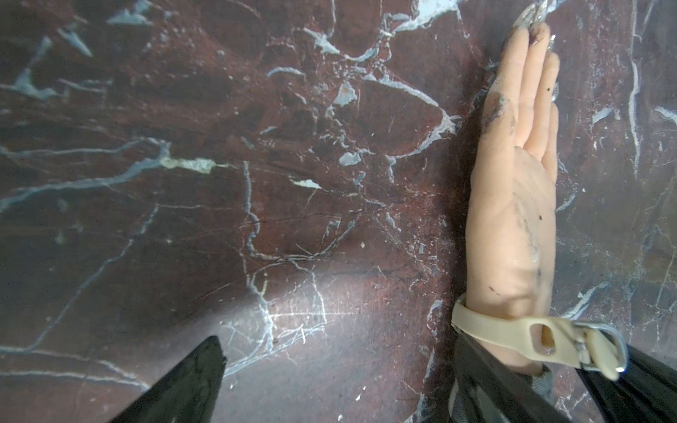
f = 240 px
From the lens, the beige strap @ <581, 348> is about 0.119 m away.
In the wrist camera image, pointing straight at the beige strap @ <581, 348> requires the gripper to move down.
With the gripper as reference, the metal buckle @ <603, 326> sits to the right.
Relative to the end effector, the beige strap @ <581, 348> falls on the right.
Looking through the camera, the metal buckle @ <603, 326> is about 0.119 m away.
